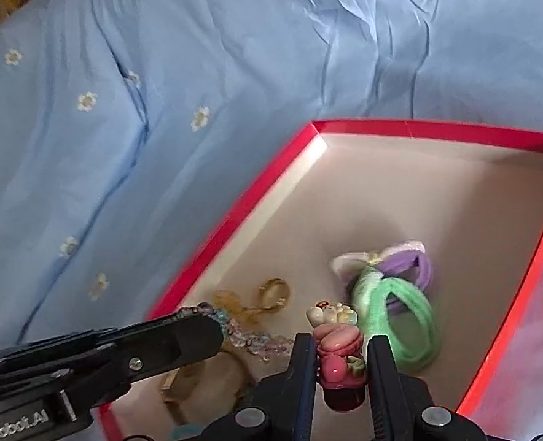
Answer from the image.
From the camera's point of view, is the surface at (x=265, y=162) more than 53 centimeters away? No.
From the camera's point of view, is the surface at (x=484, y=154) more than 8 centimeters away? Yes.
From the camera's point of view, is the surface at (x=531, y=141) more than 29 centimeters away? No.
